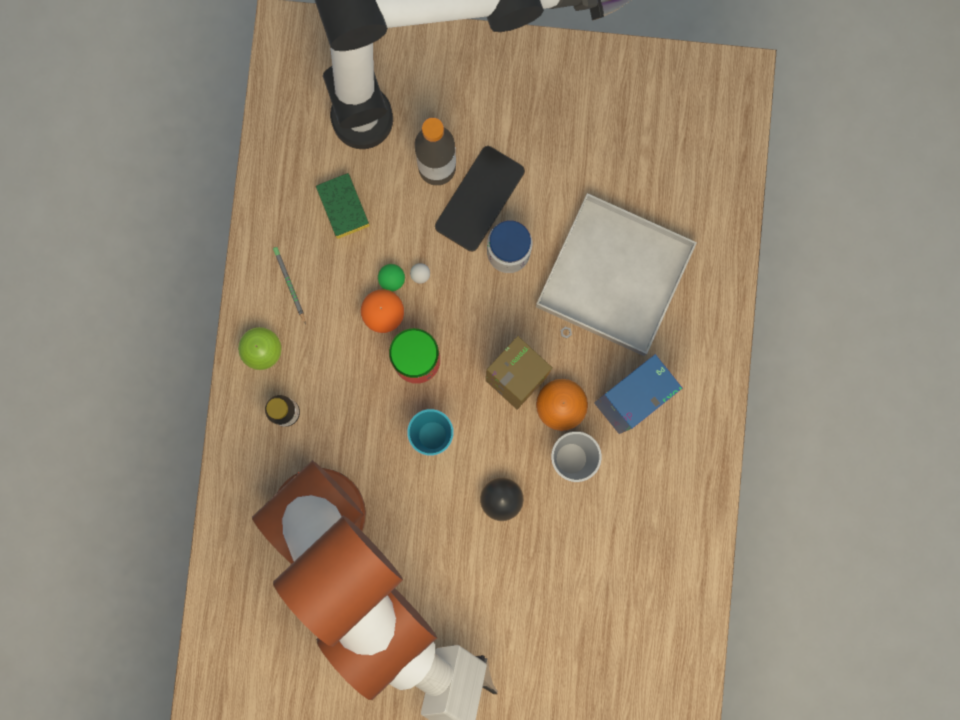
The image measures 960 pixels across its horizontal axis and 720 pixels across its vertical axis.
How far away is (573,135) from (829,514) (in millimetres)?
1110

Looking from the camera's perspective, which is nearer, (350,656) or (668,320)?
(350,656)

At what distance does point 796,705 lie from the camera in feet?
9.223

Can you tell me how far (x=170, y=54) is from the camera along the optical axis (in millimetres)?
2937

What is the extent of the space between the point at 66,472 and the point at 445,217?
1152 millimetres

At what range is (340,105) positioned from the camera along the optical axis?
2.006 m

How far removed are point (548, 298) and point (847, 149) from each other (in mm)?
1083

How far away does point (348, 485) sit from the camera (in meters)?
2.088

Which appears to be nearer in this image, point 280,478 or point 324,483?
point 324,483

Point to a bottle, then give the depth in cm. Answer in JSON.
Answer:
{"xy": [435, 153], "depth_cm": 200.5}

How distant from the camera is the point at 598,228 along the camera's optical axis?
216.1 centimetres

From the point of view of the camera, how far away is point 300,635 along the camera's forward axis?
2.101 metres

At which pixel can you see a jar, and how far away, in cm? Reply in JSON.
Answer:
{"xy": [509, 246], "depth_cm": 206.0}

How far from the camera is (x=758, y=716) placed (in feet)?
9.215

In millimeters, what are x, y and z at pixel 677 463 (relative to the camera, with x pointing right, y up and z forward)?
(304, -160, 2129)

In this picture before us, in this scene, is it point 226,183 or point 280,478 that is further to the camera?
point 226,183

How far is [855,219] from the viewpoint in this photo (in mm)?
2910

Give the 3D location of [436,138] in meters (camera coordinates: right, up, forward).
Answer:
(-0.061, 0.312, 1.944)

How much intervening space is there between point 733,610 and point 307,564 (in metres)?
1.410
